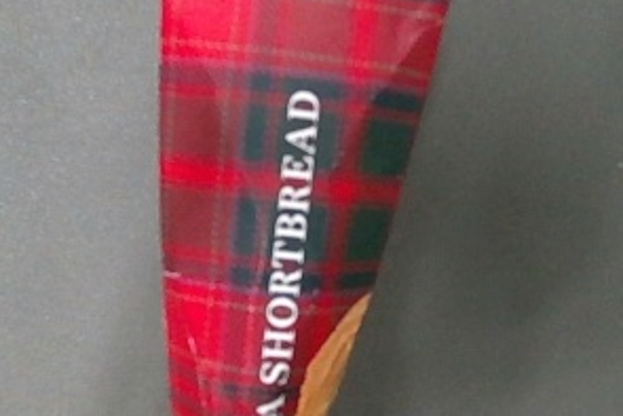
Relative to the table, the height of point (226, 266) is 108 millimetres.
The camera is 222 millimetres above the table.
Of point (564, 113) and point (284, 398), point (284, 398) is higher.
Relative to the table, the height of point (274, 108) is 107 millimetres.
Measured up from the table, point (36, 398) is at 0 millimetres.
